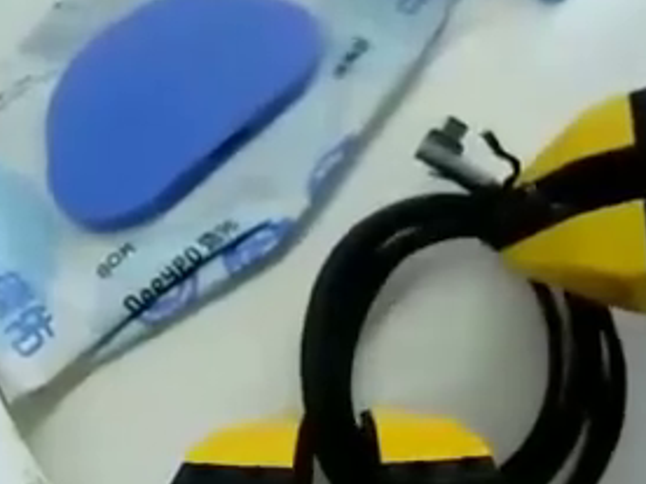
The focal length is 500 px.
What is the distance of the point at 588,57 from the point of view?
185mm

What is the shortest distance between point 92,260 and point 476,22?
0.174 metres

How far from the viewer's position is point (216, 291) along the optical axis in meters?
0.149

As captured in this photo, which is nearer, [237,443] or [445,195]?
[237,443]

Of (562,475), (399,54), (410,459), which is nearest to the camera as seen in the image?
(410,459)

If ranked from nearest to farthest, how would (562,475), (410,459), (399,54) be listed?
1. (410,459)
2. (562,475)
3. (399,54)

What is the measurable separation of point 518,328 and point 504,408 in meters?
0.026

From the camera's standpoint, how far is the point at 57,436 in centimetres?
13.2

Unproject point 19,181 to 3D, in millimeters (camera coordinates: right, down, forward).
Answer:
(-104, -19, 147)

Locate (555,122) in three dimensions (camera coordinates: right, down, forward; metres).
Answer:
(0.090, -0.045, 0.173)

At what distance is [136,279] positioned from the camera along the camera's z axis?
140 mm

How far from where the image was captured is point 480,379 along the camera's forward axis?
143mm

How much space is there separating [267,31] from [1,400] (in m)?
0.153

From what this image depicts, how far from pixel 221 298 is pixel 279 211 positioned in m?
0.032

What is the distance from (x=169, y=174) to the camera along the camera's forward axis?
15.1 centimetres

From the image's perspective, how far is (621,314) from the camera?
15.0cm

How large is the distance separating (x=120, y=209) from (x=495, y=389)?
0.129m

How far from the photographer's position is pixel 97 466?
0.428 feet

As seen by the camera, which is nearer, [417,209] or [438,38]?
[417,209]

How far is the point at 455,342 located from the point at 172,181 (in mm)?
101

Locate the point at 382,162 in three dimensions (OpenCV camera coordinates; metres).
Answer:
(0.020, -0.027, 0.164)

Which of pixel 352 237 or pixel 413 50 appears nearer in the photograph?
pixel 352 237

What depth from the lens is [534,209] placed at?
132 millimetres
